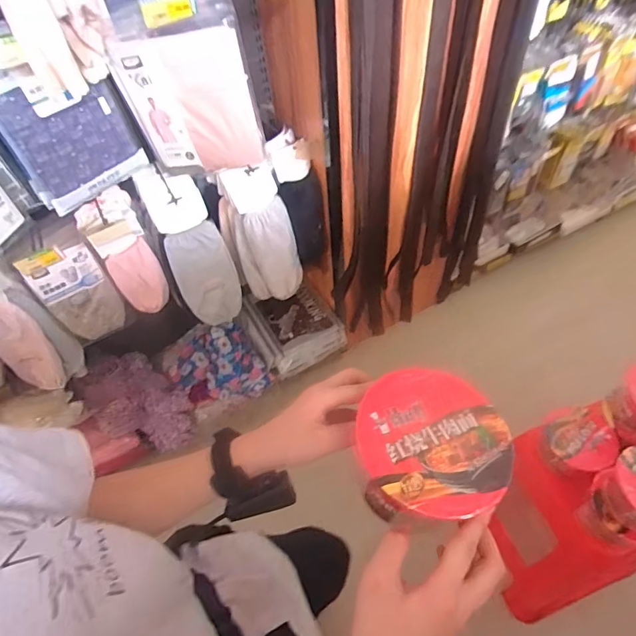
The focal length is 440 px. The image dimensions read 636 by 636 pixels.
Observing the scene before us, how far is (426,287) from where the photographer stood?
1.55m

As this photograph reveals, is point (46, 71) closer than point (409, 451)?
No

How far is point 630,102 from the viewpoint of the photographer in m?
1.55

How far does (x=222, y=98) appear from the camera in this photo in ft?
2.86

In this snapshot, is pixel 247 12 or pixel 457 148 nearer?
pixel 247 12

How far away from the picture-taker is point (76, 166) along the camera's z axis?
0.86 m

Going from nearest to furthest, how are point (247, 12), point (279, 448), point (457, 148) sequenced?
1. point (279, 448)
2. point (247, 12)
3. point (457, 148)

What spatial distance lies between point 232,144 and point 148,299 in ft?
1.45

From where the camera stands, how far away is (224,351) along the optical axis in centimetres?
140.4

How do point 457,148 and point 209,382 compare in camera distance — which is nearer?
point 457,148

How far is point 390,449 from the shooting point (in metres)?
0.37

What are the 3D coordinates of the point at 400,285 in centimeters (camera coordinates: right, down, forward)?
(27.7, -10.8, 146.9)

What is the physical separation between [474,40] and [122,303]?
1026mm

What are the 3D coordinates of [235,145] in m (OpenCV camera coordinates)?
(-0.176, -0.367, 0.935)

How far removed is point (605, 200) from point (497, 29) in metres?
1.12

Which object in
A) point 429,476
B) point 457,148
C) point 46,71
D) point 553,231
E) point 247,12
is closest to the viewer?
point 429,476

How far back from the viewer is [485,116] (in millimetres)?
1190

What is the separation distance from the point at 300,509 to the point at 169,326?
2.839 feet

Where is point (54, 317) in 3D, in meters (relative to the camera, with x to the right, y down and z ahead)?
(-0.620, -0.002, 1.036)

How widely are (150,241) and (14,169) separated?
299 millimetres

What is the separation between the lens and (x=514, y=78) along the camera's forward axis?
1111 mm

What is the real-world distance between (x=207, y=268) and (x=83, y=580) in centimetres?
87.0

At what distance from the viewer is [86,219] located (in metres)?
0.96
